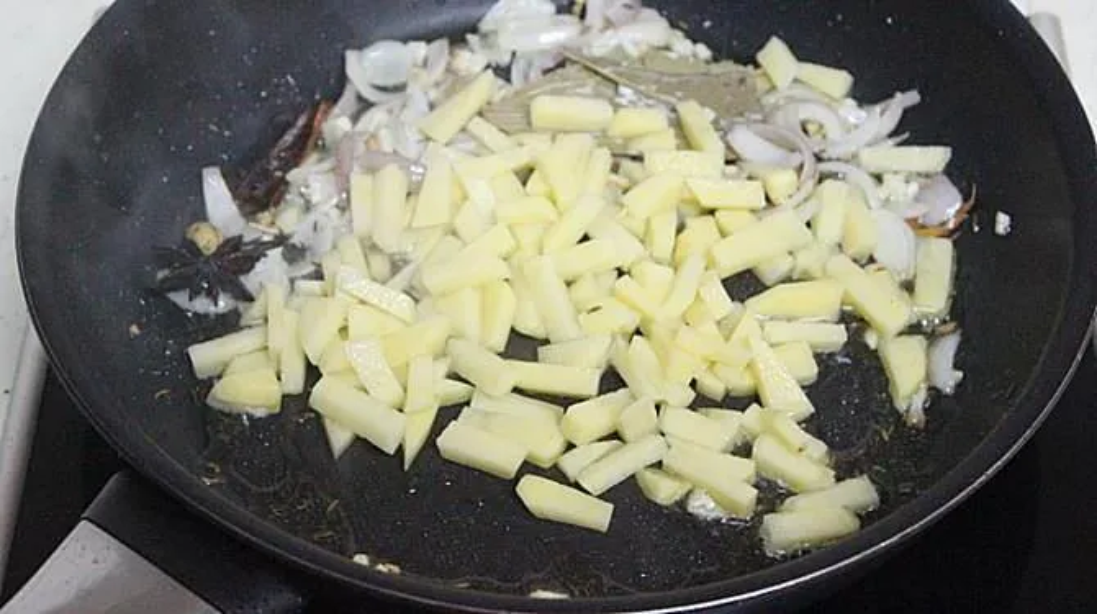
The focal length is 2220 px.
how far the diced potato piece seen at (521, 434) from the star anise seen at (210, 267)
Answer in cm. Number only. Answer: 8.4
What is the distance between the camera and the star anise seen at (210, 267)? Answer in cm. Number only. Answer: 49.4
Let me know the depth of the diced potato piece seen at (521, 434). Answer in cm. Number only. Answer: 46.2
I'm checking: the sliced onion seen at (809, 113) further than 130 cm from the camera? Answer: no
